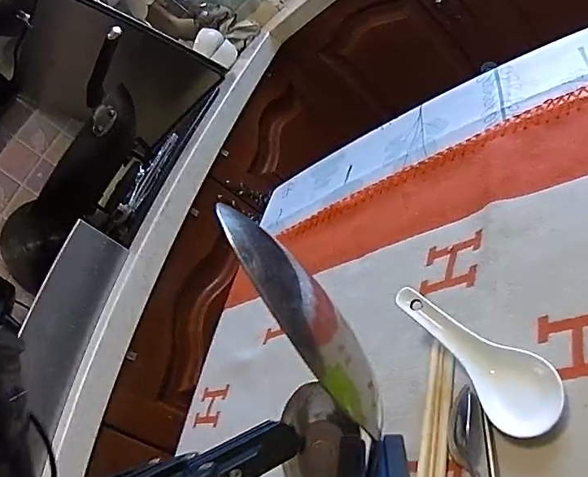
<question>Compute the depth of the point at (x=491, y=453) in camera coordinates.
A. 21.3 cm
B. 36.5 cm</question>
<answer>A. 21.3 cm</answer>
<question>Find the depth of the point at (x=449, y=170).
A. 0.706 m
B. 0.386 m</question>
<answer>B. 0.386 m</answer>
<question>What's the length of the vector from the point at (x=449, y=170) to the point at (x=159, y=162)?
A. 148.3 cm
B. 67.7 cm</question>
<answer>B. 67.7 cm</answer>
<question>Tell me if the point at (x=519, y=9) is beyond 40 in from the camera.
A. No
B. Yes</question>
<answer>A. No</answer>
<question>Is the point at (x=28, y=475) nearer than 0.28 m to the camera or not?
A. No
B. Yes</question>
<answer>B. Yes</answer>
